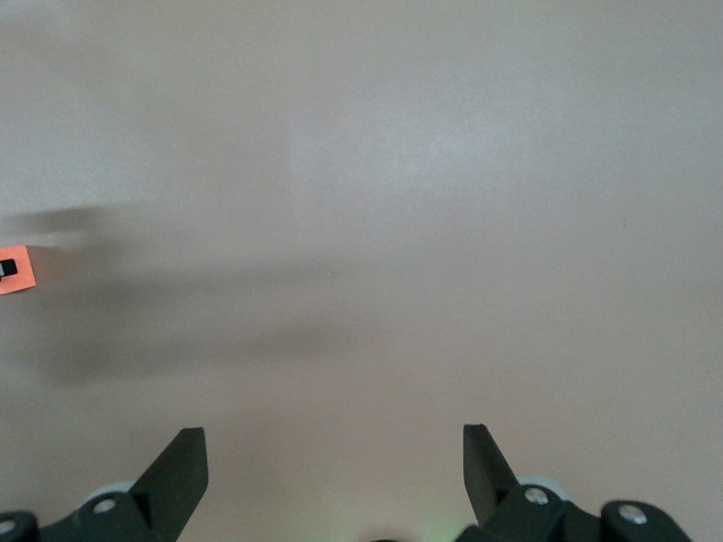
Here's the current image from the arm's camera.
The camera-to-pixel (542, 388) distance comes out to 67.1 cm.
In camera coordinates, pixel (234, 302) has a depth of 64.4 cm.
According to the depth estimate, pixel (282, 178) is 61.1 cm from the camera.
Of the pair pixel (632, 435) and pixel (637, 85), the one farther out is pixel (632, 435).
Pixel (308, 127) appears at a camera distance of 59.8 cm.
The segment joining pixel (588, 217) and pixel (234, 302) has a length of 52.6 cm.
